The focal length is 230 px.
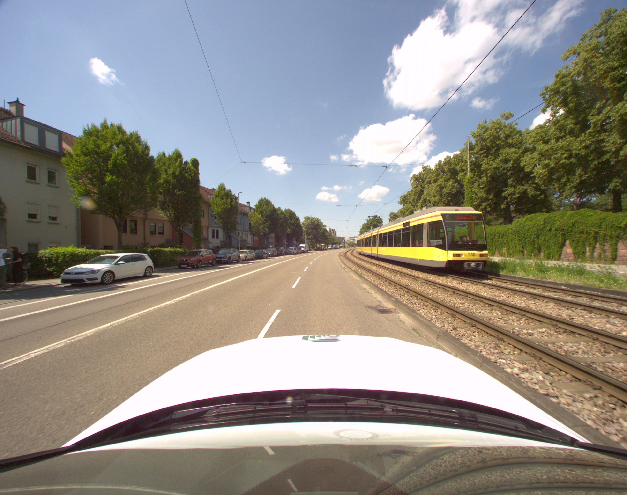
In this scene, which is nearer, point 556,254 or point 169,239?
point 556,254

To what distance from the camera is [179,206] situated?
2483cm

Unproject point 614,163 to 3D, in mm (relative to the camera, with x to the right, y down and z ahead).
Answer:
(19131, -5253, 15158)

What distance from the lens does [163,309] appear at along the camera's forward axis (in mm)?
5733

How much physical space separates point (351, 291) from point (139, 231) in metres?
27.0

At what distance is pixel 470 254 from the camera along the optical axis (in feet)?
32.5

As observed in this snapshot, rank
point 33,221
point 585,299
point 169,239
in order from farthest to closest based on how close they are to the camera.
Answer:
point 169,239
point 33,221
point 585,299

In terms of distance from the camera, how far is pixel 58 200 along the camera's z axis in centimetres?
1831

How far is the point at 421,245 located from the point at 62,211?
26.6m

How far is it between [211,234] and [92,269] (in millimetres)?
28050

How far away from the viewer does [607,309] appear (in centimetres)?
491

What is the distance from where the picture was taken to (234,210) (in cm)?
3534

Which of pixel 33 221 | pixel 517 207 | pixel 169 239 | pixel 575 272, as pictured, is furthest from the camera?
pixel 517 207

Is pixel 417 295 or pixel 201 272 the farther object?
pixel 201 272

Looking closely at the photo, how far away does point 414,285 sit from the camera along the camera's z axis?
9.33 meters

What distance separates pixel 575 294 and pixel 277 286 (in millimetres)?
9466

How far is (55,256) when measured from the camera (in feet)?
43.3

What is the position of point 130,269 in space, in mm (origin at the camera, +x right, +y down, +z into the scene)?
(-10105, 1222, 12643)

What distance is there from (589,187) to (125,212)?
3188 cm

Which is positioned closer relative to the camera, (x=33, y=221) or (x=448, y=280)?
(x=448, y=280)

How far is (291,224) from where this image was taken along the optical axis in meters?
73.3

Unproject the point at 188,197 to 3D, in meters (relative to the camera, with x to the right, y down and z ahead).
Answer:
(-12.98, -4.87, 23.55)

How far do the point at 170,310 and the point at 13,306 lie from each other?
580 centimetres
